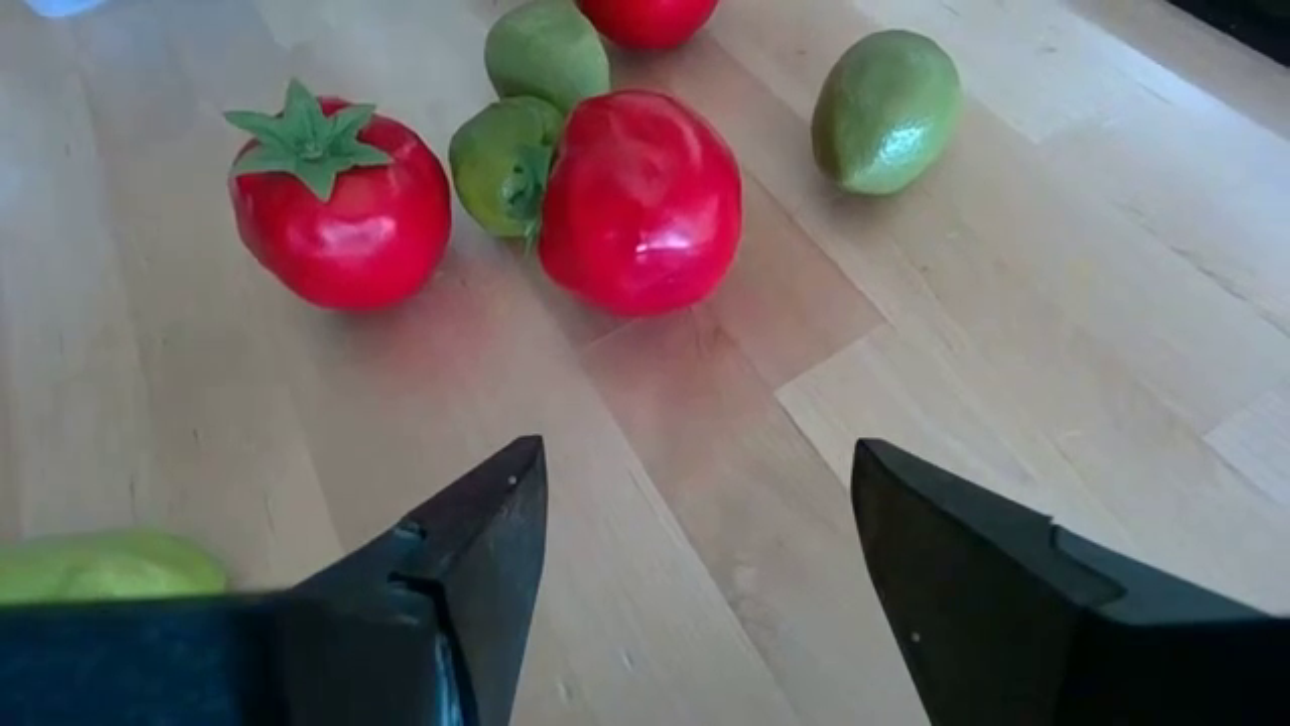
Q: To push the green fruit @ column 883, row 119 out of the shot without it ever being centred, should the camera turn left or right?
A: Left
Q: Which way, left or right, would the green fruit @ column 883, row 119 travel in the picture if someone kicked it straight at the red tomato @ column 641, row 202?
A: Left
